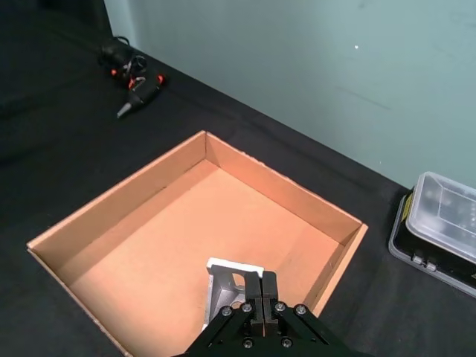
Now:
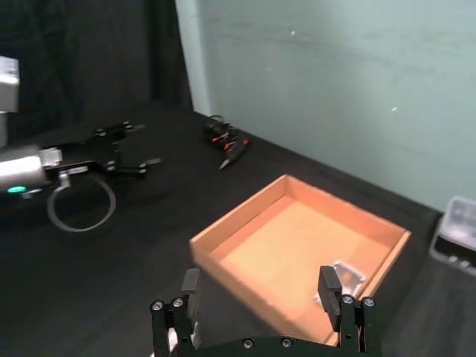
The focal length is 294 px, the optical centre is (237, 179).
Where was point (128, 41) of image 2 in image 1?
out of view
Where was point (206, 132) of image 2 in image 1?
[103, 60]
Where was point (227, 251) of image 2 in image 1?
[103, 252]
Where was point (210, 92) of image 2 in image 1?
[134, 10]
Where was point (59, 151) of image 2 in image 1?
out of view
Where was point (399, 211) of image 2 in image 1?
[353, 185]
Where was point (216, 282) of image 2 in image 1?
[73, 309]
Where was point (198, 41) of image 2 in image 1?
out of view
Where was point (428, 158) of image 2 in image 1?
[387, 111]
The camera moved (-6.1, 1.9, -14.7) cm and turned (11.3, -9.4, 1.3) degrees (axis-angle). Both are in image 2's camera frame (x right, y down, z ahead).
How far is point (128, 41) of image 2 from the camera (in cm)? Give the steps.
Match in image 1: out of view, so can't triangulate
Depth ~ 87.0 cm
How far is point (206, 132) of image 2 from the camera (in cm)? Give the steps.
Match in image 1: (103, 60)
Lens distortion: small
With the camera's turn undone = (103, 60) rotated by (-11.3, 9.4, -1.3) degrees = (161, 130)
Parallax in x = 161 - 206 = -45 px
Pixels from centre = 161 - 237 = -76 px
Depth = (focal length * move right - pixels from centre * move ahead) / parallax = (294 * (-6.1) - (-76) * (-14.7)) / (-45) = (-1793.4 - 1117.2) / (-45) = -2910.6 / (-45) = 64.7 cm
